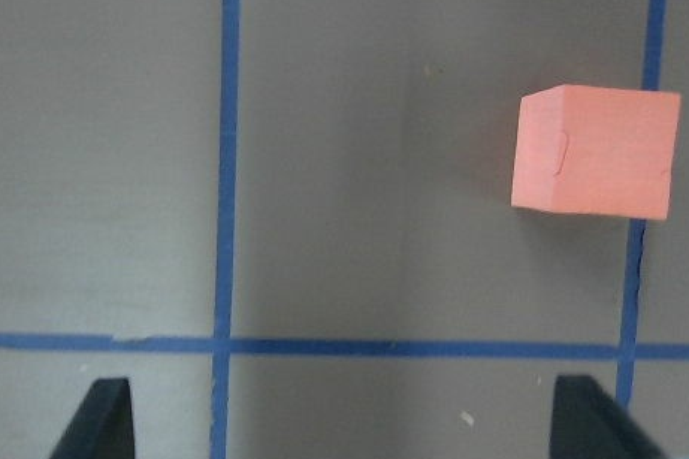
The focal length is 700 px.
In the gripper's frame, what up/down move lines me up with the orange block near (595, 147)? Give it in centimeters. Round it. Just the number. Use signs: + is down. -4
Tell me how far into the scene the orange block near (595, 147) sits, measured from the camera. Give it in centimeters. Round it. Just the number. 34
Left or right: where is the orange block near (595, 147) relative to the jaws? right
